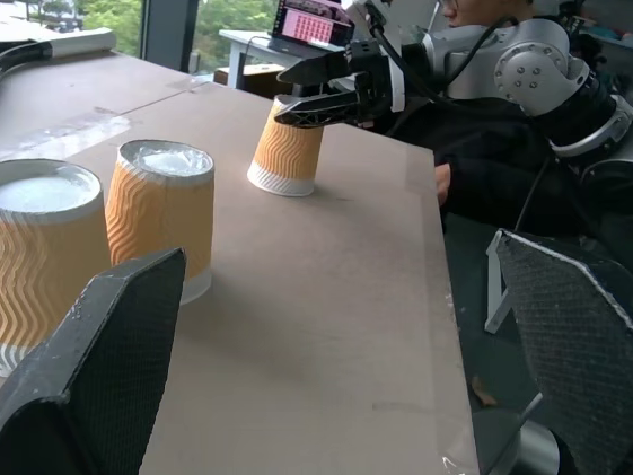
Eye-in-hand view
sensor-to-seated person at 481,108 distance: 40.3 cm
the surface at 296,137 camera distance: 40.3 cm
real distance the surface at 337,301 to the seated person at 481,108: 22.6 cm
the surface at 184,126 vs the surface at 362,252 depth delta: 13.0 cm
